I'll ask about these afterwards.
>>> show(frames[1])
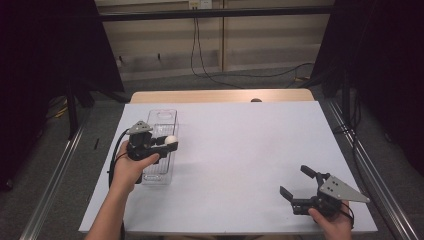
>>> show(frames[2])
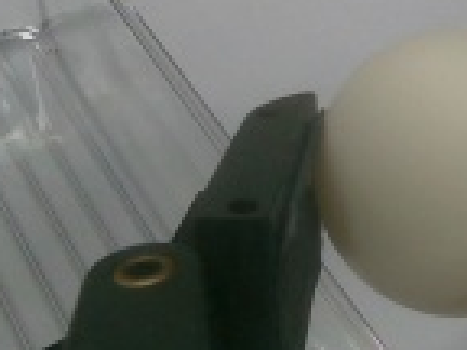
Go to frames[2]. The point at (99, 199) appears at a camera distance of 0.229m.
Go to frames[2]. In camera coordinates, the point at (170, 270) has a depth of 0.073m.
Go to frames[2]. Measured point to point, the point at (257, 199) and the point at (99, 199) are 0.158m apart.
